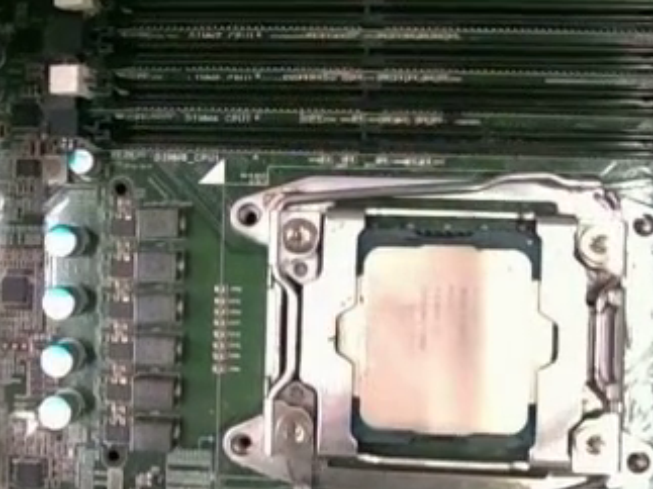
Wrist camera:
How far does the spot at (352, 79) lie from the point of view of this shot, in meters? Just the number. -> 0.195
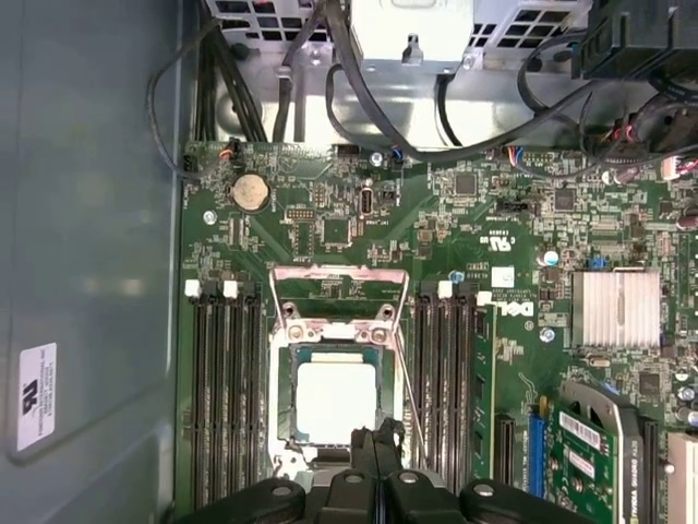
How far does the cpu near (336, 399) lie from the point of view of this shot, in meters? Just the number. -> 0.238
